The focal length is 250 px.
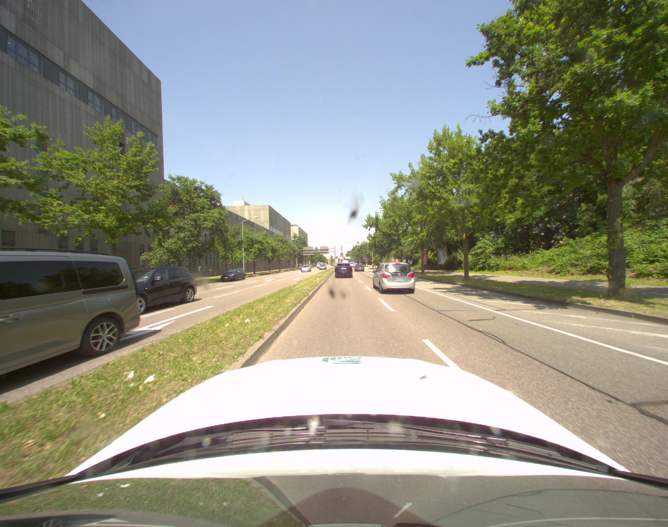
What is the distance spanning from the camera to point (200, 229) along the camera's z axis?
97.9 ft

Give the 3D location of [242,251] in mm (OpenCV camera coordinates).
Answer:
(-17916, -1883, 46579)

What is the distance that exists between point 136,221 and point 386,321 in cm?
2259

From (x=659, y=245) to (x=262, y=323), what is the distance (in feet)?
67.2

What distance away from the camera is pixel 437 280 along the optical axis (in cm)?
2012

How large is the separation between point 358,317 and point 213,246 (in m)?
29.6

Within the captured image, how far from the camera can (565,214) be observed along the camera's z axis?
21.8 metres

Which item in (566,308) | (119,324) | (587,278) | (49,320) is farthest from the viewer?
(587,278)

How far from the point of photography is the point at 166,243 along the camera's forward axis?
25.0 m

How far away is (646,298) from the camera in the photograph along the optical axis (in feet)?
26.3

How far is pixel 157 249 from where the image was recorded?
2621cm

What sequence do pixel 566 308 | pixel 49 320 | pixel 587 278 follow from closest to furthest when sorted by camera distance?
pixel 49 320 → pixel 566 308 → pixel 587 278

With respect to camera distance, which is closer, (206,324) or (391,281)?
(206,324)

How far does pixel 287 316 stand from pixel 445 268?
3357 cm

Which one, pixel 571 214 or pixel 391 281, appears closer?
pixel 391 281

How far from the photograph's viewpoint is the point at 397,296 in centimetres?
1140

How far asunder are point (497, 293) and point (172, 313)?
535 inches

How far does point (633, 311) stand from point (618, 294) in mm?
2038

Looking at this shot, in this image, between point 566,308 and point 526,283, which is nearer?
point 566,308

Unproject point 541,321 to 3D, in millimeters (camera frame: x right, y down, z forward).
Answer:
(5070, 1471, 6263)

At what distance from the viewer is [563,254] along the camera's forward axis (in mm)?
19183

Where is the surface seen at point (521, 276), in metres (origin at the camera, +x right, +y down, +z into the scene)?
(13.36, 1.06, 18.26)

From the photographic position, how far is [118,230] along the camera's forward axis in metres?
18.5
